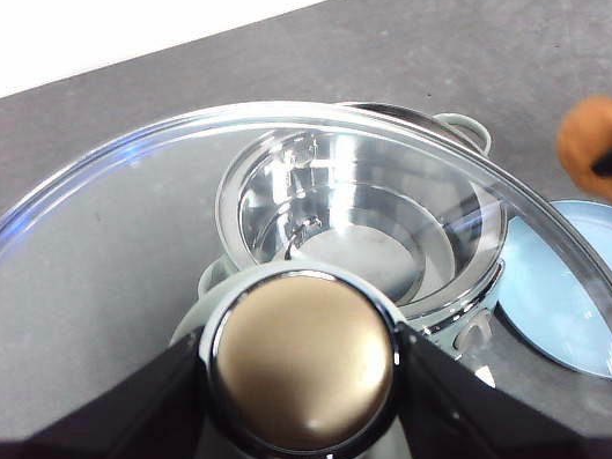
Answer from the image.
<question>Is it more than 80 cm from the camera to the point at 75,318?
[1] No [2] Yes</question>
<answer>1</answer>
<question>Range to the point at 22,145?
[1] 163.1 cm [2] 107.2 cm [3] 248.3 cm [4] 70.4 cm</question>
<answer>4</answer>
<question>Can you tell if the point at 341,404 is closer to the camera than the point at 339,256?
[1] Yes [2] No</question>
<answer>1</answer>
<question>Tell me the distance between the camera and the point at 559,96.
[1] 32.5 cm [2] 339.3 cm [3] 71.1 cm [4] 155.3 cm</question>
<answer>3</answer>
